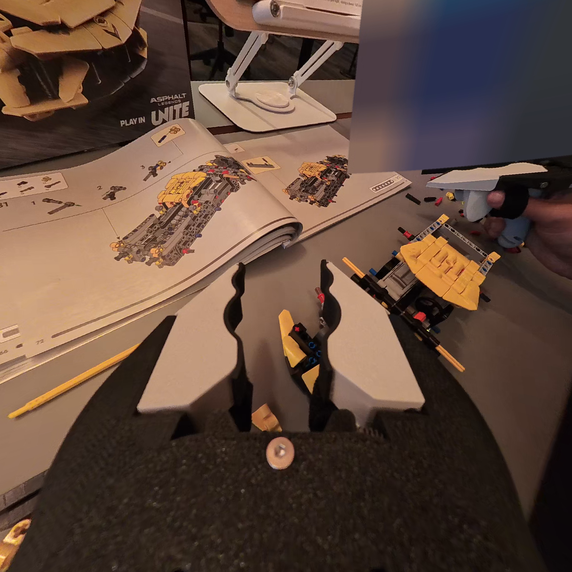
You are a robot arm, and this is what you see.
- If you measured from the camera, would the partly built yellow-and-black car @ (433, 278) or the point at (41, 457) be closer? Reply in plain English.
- Of the partly built yellow-and-black car @ (433, 278) and the point at (41, 457), the lower depth value goes to the point at (41, 457).
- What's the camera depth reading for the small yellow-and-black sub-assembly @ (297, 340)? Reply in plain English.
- From the viewpoint of this photo, the small yellow-and-black sub-assembly @ (297, 340) is 0.181 metres away.
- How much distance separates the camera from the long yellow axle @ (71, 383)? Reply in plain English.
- The camera sees the long yellow axle @ (71, 383) at a depth of 0.148 metres.
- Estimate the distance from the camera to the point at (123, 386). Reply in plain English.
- The point at (123, 386) lies at roughly 0.067 metres from the camera.
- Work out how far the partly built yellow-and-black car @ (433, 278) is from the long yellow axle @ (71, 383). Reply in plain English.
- The 3D distance between the partly built yellow-and-black car @ (433, 278) and the long yellow axle @ (71, 383) comes to 0.255 metres.
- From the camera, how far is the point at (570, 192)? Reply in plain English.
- The point at (570, 192) has a depth from the camera of 0.250 metres.
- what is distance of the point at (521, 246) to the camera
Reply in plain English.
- The estimated depth of the point at (521, 246) from the camera is 0.352 metres.
